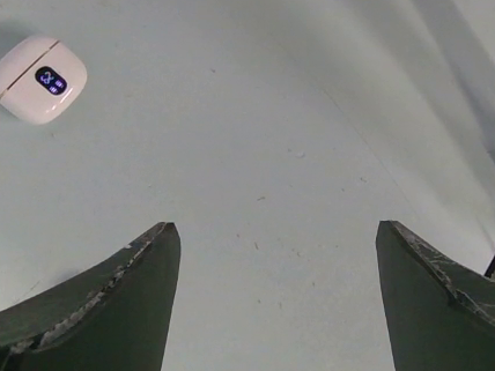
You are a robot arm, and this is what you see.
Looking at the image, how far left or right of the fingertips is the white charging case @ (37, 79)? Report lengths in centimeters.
Around 14.6cm to the left.

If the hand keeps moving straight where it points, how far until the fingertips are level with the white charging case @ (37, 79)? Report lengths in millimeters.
Roughly 152mm.

